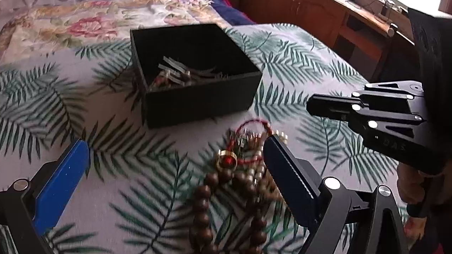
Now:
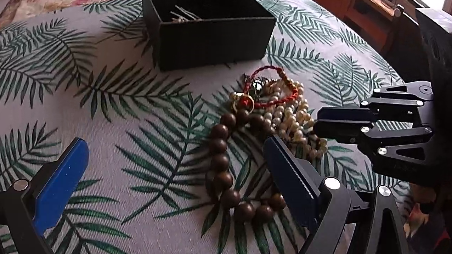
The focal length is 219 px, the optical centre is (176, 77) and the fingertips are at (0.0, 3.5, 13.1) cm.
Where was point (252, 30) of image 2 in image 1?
[238, 87]
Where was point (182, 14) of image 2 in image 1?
[169, 66]
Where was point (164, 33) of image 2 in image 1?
[150, 98]
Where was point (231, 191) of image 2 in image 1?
[211, 245]
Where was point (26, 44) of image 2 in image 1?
[21, 92]
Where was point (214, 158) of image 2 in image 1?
[197, 216]
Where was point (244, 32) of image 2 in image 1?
[229, 90]
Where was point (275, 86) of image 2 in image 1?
[259, 140]
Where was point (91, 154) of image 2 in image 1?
[88, 211]
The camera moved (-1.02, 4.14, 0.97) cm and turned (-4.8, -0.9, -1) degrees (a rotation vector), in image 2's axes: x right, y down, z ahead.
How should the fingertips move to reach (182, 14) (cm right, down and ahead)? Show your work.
Same point in image 1: (169, 66)
Lens distortion: too large to triangulate
Depth by eye ≈ 26.2 cm
Right of the camera ≈ 0.7 cm
Down from the camera ≈ -7.8 cm
Offset = (right, down, depth) - fingertips = (0.7, -7.8, 26.2) - (0.0, 3.5, 13.1) = (0.7, -11.3, 13.1) cm
Would closing now pinch that exact spot? no
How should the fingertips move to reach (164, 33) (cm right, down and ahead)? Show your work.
Same point in image 1: (150, 98)
Lens distortion: small
With the camera's turn undone = (150, 98) rotated by (4.8, 0.9, 1) degrees = (153, 79)
Parallax in y = 79 - 33 = 46 px
Pixels from centre = 79 - 77 = 2 px
Depth = (focal length · move down - pixels from centre · move ahead) / parallax = (219 · 4.14 - 2 · 0.97) / 46 = (906.66 - 1.94) / 46 = 904.72 / 46 = 19.7 cm
Right of the camera = (x - centre x) · depth / focal length = (164 - 176) · 19.7 / 219 = -1.1 cm
Down from the camera = (y - centre y) · depth / focal length = (33 - 77) · 19.7 / 219 = -4.0 cm
Offset = (right, down, depth) - fingertips = (-1.1, -4.0, 19.7) - (0.0, 3.5, 13.1) = (-1.1, -7.5, 6.6) cm
Would closing now pinch that exact spot? no
